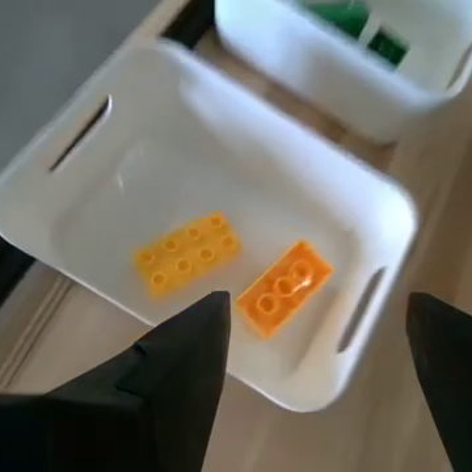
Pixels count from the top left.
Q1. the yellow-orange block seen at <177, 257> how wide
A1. Approximately 33mm

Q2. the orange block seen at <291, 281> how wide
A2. Approximately 32mm

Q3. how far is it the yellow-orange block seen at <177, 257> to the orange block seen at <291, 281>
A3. Approximately 73mm

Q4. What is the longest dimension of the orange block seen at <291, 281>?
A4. Approximately 62mm

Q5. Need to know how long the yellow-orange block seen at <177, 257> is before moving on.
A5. Approximately 63mm

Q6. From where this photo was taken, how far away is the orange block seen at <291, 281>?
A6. Approximately 274mm

